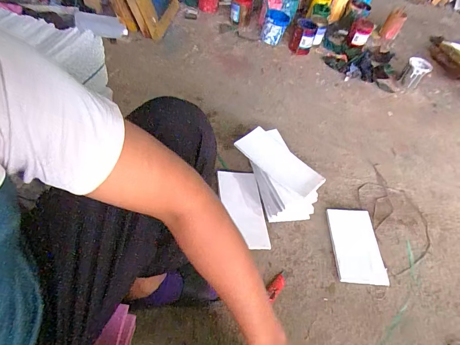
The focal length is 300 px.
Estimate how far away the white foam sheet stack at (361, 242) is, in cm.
92.2
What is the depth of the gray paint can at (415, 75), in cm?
144.7
